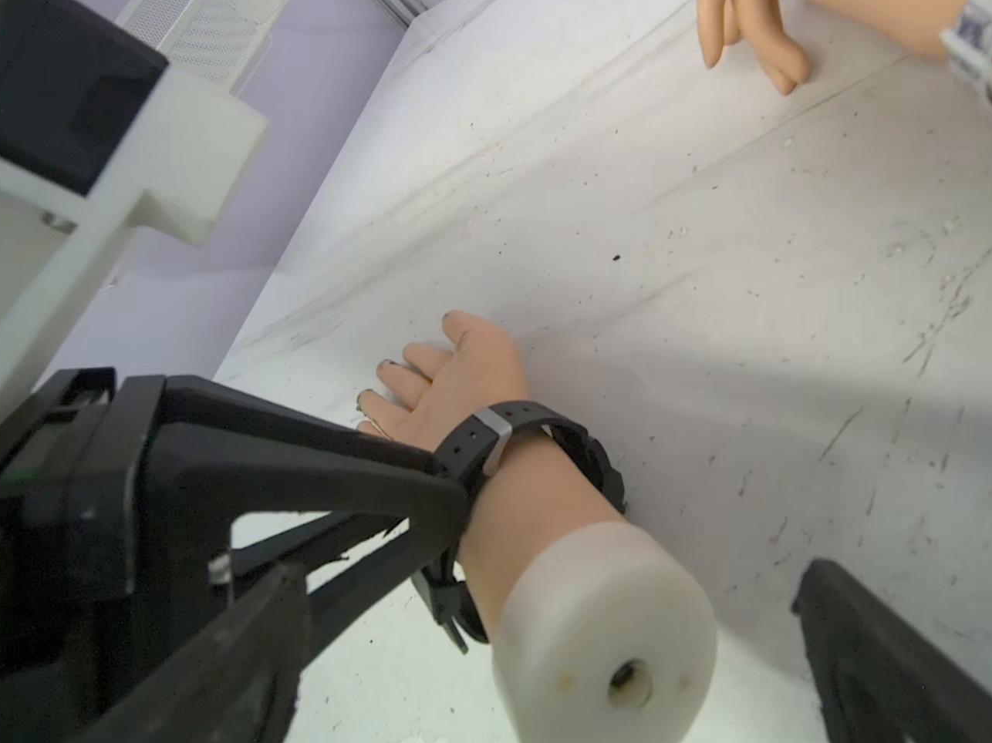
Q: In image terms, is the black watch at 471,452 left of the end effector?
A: yes
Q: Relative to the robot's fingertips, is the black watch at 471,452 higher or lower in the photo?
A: higher
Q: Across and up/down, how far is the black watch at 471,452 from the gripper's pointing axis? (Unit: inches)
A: 1.0 left / 1.0 down
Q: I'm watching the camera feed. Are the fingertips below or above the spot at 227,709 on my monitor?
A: above
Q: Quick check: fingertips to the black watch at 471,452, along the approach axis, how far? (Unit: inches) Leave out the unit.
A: 2.4
